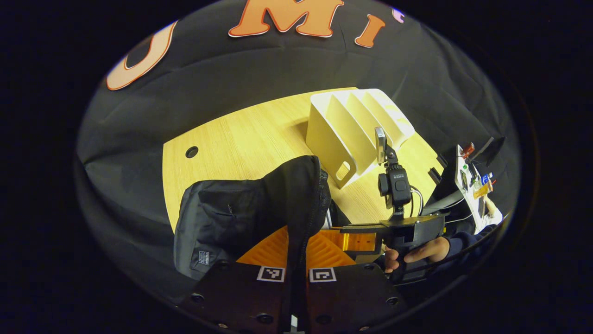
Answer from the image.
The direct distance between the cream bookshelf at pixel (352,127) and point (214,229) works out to 47 cm.
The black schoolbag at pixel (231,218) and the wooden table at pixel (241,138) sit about 33 cm from each other.
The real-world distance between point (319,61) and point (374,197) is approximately 64 cm.
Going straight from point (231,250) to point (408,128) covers 69 cm.
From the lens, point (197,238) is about 27 cm away.
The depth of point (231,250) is 27 cm.
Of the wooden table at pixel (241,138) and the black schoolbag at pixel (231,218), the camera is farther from the wooden table.
